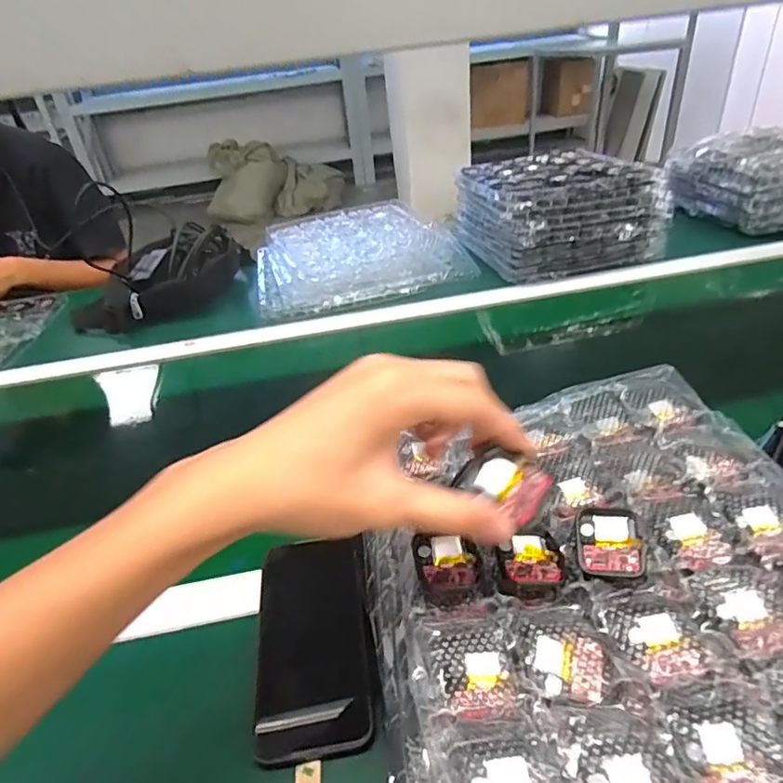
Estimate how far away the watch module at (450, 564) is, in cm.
31.4
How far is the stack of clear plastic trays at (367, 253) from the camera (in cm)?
96.2
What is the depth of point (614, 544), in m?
0.315
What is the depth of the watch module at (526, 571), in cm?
31.8
